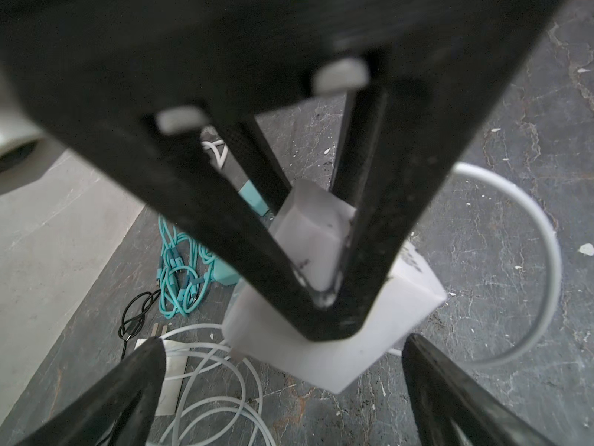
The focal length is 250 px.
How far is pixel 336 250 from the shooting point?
2.52 inches

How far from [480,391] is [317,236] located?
5.4 cm

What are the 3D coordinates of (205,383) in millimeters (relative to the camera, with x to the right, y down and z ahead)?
(-88, 141, 239)

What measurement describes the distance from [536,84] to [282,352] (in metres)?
0.309

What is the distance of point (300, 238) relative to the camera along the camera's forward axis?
64 millimetres

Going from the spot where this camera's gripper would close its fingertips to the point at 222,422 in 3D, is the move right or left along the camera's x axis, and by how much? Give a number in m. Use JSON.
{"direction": "left", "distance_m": 0.058}

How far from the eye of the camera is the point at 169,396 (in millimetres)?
233

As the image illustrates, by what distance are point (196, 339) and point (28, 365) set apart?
34.5cm

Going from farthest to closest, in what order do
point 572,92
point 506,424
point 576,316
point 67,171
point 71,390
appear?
point 67,171 → point 71,390 → point 572,92 → point 576,316 → point 506,424

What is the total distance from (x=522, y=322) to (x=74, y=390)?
0.469 m

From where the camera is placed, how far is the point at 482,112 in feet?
0.108

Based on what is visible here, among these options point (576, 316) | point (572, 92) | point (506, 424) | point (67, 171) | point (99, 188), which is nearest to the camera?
point (506, 424)

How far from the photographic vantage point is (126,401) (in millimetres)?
77

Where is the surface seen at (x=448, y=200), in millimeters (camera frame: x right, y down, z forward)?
(128, -18, 218)

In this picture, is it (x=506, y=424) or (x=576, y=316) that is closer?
(x=506, y=424)

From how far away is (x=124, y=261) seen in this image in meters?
0.397

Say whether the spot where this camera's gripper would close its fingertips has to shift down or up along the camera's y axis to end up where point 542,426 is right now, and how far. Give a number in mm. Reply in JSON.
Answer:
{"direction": "down", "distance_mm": 54}

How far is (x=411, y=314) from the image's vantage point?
71 millimetres

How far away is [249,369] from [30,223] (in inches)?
15.87

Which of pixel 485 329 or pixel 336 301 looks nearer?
pixel 336 301

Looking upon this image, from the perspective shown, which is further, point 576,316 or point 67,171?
point 67,171

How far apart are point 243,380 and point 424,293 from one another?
20.8 cm

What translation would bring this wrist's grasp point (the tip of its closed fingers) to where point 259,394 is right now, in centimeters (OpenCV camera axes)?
(-2.7, 8.7, 11.7)

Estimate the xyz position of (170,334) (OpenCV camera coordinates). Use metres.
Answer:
(-0.144, 0.118, 0.283)

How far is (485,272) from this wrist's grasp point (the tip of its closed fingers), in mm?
164

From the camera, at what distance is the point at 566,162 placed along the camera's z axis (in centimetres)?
19.3

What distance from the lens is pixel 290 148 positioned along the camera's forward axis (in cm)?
34.3
